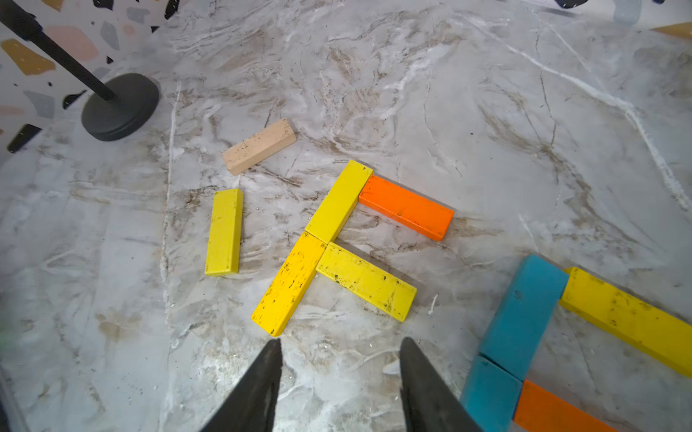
what length is the beige block at pixel <258, 146>
=> approximately 3.5 in
is the beige block at pixel <258, 146> thinner than 2 in across
True or false?
=> true
Of the two, the beige block at pixel <258, 146> and the long yellow block at pixel <625, 318>, which is closest to the camera?
=> the long yellow block
